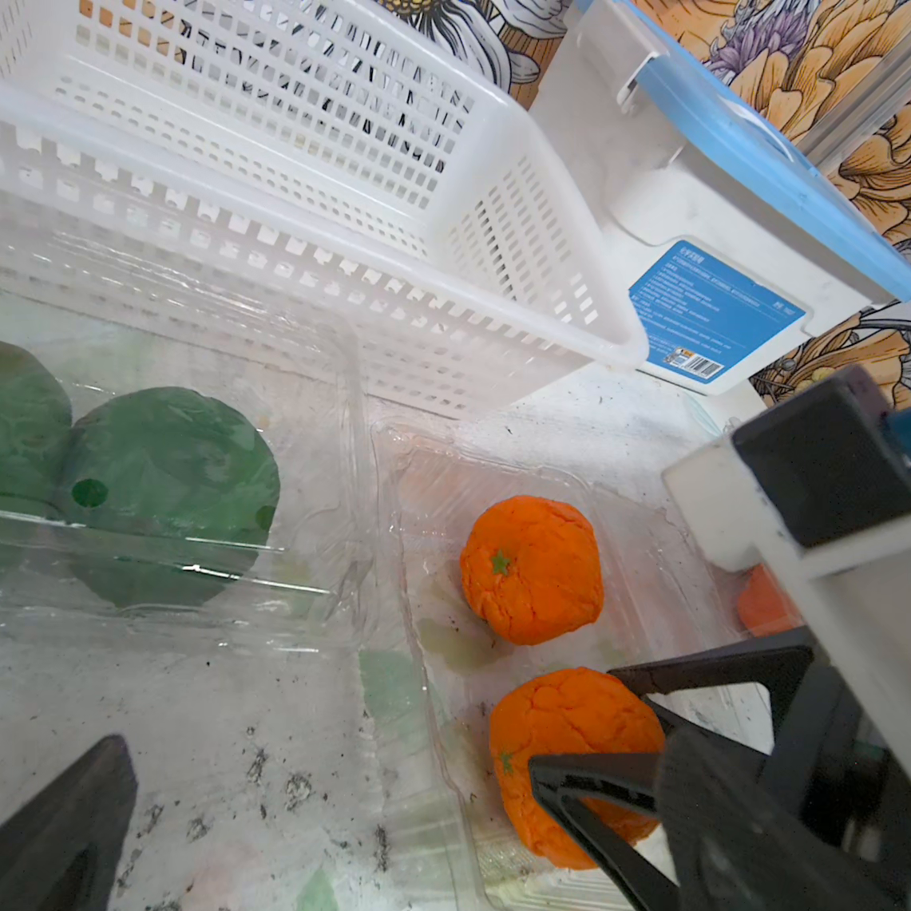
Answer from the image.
Q1. Along the approach direction, how far is the open box near [405, 532] past the fingertips?
A1. 15.9 cm

Q2. Is the gripper's aim off the open box near [405, 532] by no more than 4.1 cm? Answer yes or no.
A2. no

